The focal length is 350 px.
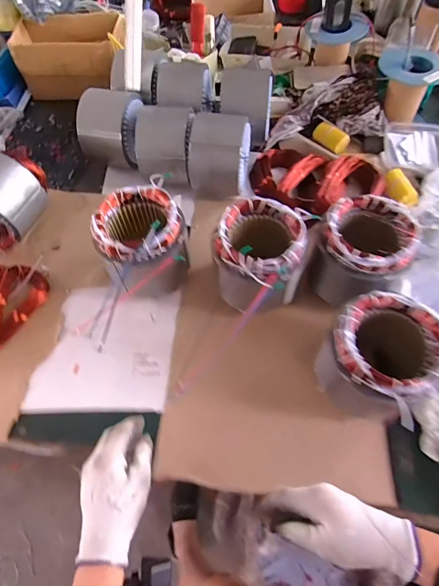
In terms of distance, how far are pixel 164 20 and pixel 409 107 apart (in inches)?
34.85

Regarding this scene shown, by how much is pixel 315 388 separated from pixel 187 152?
0.51m

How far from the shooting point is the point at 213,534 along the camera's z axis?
3.294 feet

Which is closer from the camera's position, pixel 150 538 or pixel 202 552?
pixel 202 552

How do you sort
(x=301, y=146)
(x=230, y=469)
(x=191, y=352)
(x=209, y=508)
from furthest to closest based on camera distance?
(x=209, y=508) > (x=301, y=146) > (x=191, y=352) > (x=230, y=469)

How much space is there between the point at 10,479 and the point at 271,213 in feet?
4.34

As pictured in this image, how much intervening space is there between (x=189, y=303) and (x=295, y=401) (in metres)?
0.26

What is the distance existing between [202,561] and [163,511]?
212 millimetres

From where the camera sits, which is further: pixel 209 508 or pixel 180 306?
pixel 209 508

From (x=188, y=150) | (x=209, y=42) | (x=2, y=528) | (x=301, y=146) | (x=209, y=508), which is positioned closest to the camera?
(x=188, y=150)

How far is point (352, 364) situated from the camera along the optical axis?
44.7 centimetres

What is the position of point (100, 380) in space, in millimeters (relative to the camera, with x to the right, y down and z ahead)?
(-205, 151, 607)

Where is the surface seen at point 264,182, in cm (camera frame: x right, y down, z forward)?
(10.3, -25.0, 80.2)

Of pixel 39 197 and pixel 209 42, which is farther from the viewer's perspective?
pixel 209 42

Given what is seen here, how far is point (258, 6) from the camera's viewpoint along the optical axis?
1.20 m

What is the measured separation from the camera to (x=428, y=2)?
3.070ft

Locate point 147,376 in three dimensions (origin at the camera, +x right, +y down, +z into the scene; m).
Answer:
(-0.123, 0.144, 0.608)

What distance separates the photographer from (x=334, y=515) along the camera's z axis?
1.088ft

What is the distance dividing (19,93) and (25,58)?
10.1 cm

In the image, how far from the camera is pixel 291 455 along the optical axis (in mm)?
565

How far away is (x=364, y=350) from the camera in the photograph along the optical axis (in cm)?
63.2

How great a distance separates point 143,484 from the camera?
0.36 metres

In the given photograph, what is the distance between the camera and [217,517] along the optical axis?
1.03 metres
